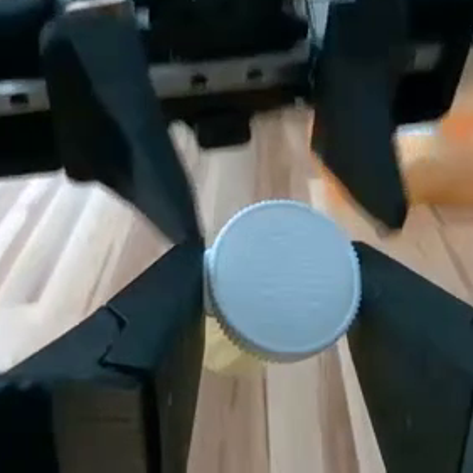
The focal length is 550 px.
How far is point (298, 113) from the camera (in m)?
0.65
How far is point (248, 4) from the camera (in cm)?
19.7
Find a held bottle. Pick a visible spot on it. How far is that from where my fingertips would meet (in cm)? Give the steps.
Where the fingertips would meet: pixel (281, 270), depth ≈ 11.0 cm
Held bottle: pixel (276, 280), depth ≈ 9.2 cm
Forward = object depth - fingertip depth = 9.2 - 11.0 = -1.8 cm
Right of the fingertips ≈ -0.2 cm
Down from the fingertips ≈ -0.1 cm
Straight-line distance = √(forward² + right² + down²) = √((-1.8)² + (-0.2)² + (-0.1)²) = 1.8 cm
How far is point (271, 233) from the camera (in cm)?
9.6
